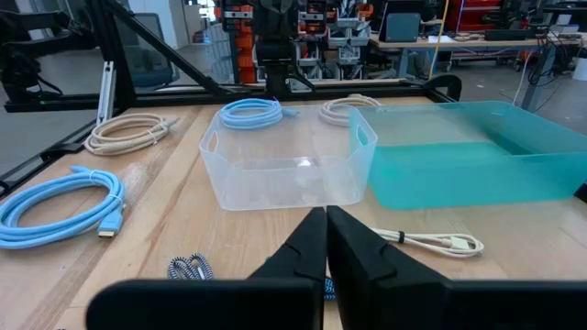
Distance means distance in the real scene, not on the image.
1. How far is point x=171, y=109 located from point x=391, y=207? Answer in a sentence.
That's roughly 555 mm.
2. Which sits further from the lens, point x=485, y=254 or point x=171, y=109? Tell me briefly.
Probably point x=171, y=109.
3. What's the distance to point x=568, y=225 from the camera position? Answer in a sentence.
I'd estimate 312 mm.
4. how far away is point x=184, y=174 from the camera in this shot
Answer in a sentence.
I'd estimate 430 mm.
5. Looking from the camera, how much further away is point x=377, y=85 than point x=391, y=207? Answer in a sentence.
It's 415 mm farther away.
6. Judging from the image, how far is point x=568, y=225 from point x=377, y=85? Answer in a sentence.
It comes to 530 mm.
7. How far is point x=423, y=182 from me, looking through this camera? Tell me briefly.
322 mm from the camera.
